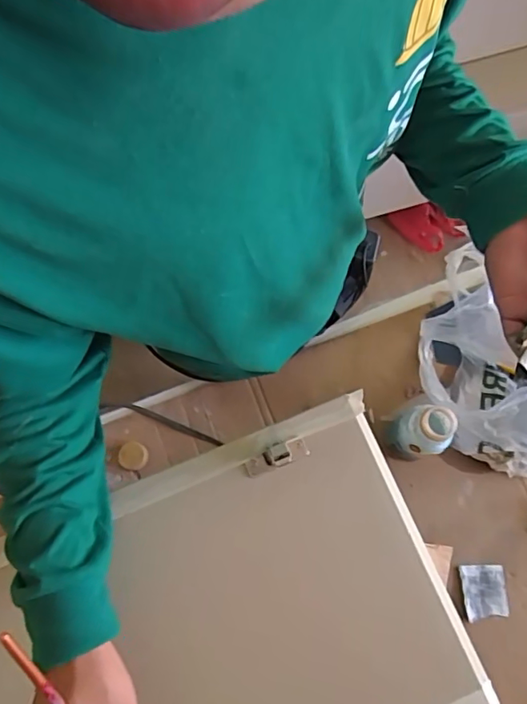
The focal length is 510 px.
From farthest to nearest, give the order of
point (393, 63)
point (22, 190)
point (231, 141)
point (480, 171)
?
1. point (480, 171)
2. point (393, 63)
3. point (231, 141)
4. point (22, 190)

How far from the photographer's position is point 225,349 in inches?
18.47

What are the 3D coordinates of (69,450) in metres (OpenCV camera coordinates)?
(-0.164, 0.083, 0.428)

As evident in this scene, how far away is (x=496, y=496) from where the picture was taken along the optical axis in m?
0.705

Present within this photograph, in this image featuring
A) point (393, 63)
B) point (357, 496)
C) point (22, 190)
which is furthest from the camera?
point (357, 496)

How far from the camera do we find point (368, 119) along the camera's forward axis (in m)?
0.332

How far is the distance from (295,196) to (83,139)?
156 mm

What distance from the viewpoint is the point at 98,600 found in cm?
39.0

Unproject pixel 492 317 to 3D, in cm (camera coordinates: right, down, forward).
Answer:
(31.2, -4.7, 69.2)

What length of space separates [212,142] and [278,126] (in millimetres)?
44

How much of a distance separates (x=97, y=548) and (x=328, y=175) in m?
0.342

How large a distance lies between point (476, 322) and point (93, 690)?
24.10 inches

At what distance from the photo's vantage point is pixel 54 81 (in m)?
0.205

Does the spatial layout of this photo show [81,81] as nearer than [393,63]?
Yes

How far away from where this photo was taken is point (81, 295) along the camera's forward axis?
0.313 metres

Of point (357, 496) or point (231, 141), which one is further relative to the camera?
point (357, 496)

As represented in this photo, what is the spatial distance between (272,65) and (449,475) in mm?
620

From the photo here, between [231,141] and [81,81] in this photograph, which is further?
[231,141]

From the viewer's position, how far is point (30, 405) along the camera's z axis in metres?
0.421

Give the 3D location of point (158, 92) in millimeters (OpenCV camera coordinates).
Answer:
(-46, -113, 221)

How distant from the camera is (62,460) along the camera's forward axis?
16.57 inches

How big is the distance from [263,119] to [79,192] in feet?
0.331

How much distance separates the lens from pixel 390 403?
747mm
